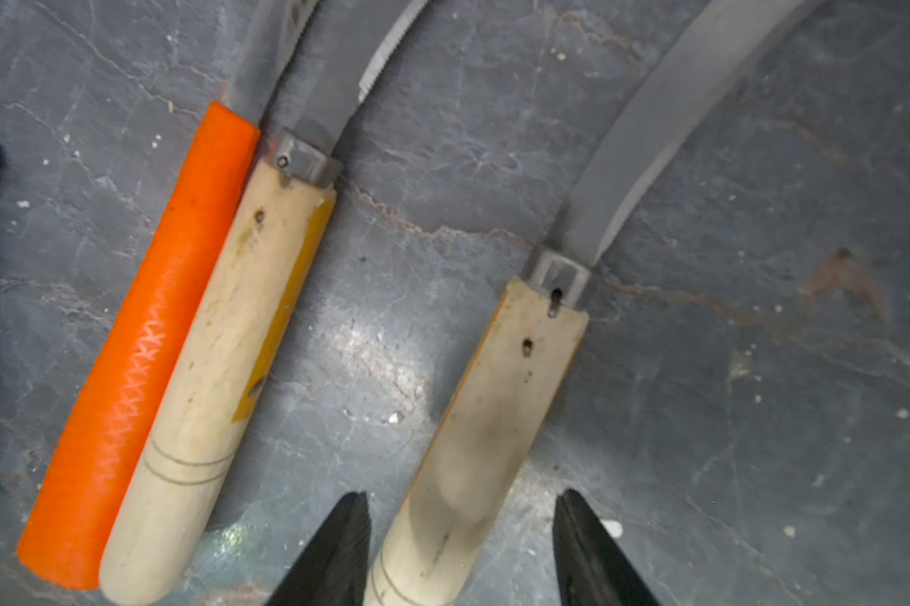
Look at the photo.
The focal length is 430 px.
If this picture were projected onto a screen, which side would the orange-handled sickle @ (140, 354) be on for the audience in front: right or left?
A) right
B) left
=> B
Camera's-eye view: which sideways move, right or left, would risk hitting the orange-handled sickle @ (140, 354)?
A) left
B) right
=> A
